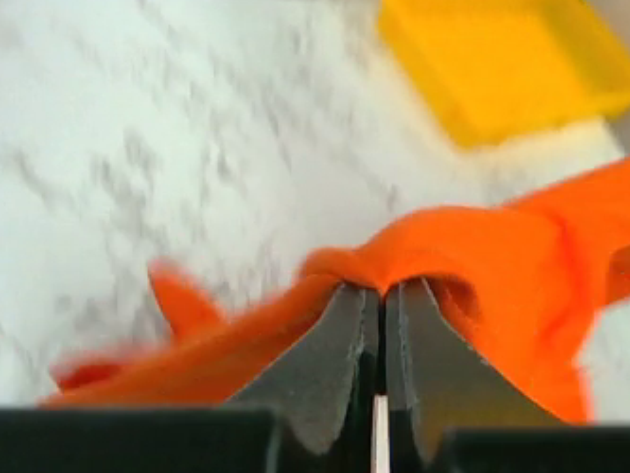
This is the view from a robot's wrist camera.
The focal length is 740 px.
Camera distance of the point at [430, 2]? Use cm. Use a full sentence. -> Relative to the camera, the point at [430, 2] sits at a depth of 100cm.
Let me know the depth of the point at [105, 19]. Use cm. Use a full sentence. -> The distance between the lens and the point at [105, 19] is 80cm.
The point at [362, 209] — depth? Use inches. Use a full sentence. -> Along the camera's viewing axis, the point at [362, 209] is 31in out.
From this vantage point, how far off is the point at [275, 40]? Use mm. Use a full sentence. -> From the viewpoint of this photo, the point at [275, 40] is 875mm away.
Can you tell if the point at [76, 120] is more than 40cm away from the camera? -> Yep
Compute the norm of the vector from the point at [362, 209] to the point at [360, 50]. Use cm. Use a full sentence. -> The distance from the point at [362, 209] to the point at [360, 50] is 25cm.
